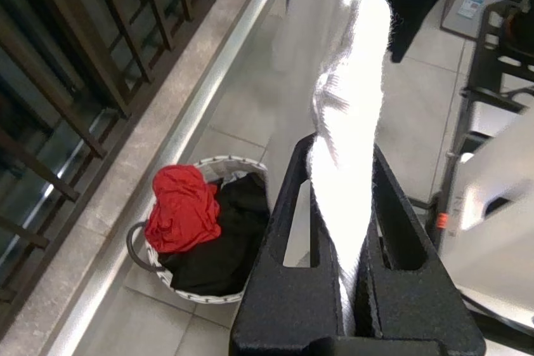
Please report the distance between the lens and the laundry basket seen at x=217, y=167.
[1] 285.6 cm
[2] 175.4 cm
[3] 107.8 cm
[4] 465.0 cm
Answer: [3] 107.8 cm
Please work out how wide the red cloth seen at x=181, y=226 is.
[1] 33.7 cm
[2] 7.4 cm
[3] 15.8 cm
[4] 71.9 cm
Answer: [3] 15.8 cm
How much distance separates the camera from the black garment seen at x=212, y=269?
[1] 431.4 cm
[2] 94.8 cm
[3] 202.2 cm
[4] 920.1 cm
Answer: [2] 94.8 cm
